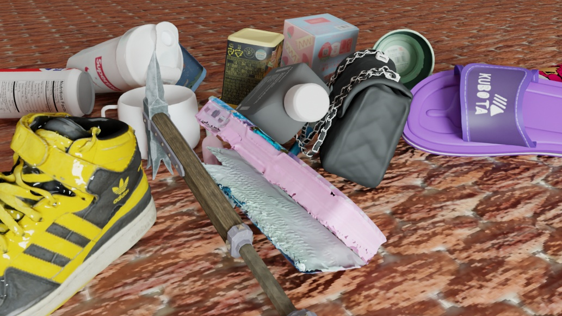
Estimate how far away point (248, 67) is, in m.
0.69
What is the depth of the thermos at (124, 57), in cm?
74.2
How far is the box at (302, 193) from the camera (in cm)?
45.8
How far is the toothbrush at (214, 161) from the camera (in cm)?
57.5
